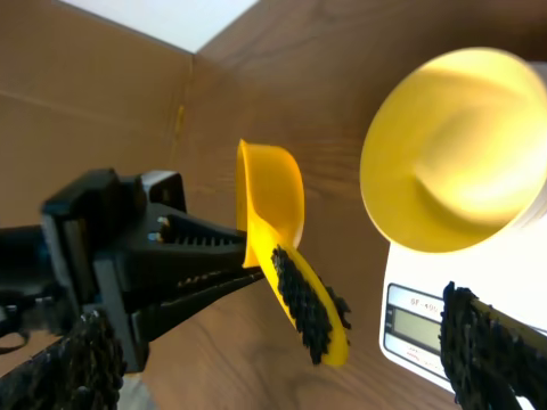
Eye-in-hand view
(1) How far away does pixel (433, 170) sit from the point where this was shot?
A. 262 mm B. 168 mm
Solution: A. 262 mm
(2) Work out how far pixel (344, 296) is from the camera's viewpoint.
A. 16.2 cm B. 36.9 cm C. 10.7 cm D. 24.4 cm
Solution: B. 36.9 cm
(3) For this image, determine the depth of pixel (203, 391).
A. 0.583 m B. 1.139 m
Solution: A. 0.583 m
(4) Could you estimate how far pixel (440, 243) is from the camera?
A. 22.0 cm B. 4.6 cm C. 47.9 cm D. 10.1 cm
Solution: A. 22.0 cm
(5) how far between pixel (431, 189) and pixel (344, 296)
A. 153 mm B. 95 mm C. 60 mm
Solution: A. 153 mm
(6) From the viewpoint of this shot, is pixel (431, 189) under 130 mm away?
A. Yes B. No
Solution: B. No
